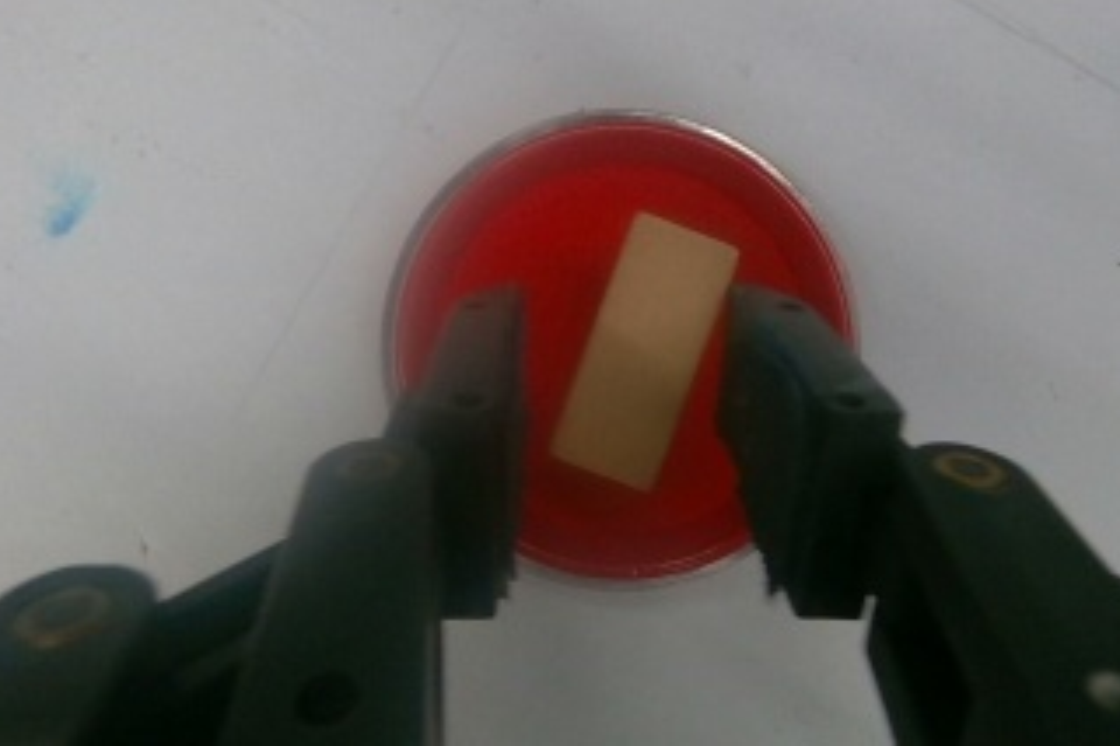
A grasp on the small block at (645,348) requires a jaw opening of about 1.4 cm.
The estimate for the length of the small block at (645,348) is 3.5 cm.
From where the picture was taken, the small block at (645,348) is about 9.8 cm away.
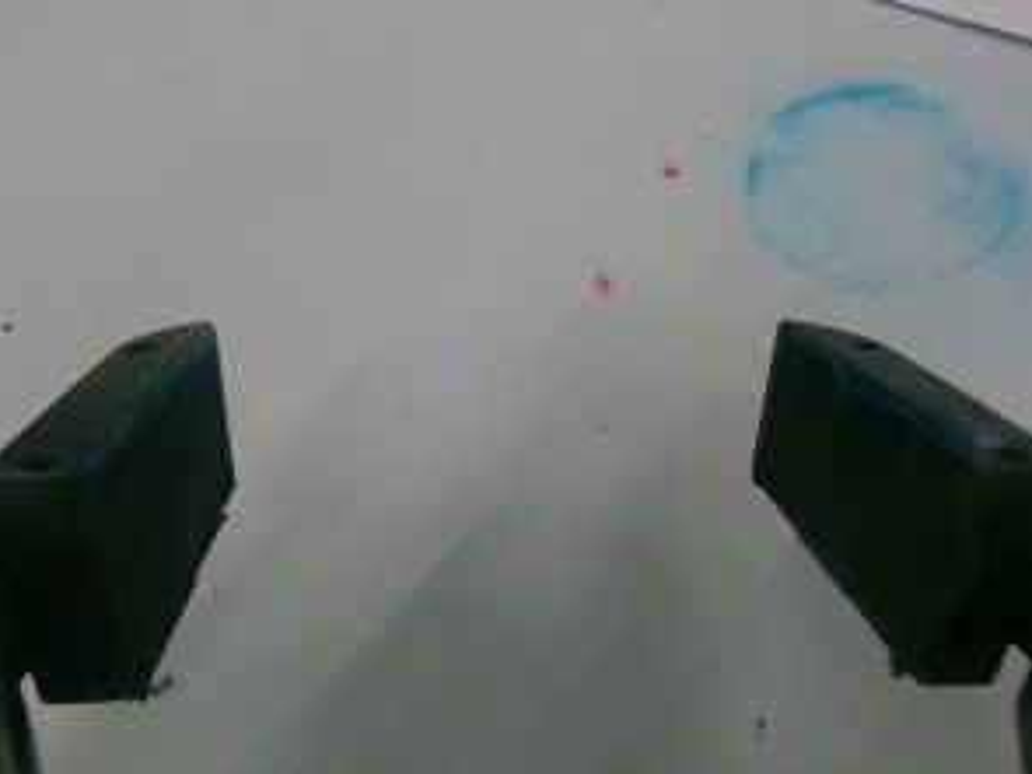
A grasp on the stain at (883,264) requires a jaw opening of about 4.7 cm.
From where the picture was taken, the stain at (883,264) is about 13.2 cm away.
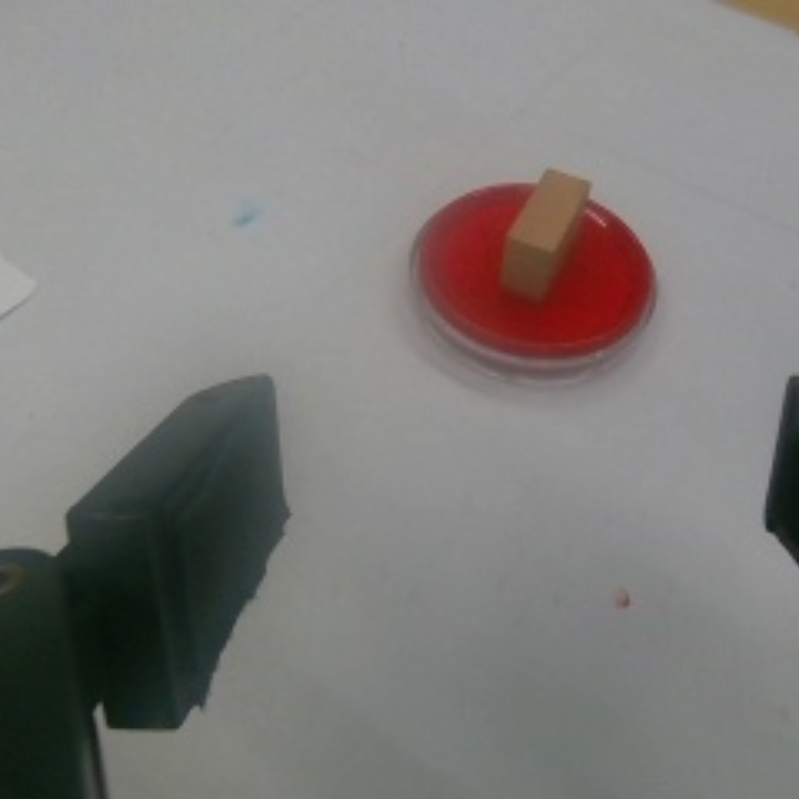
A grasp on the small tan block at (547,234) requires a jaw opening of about 1.7 cm.
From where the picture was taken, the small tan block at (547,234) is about 20.9 cm away.
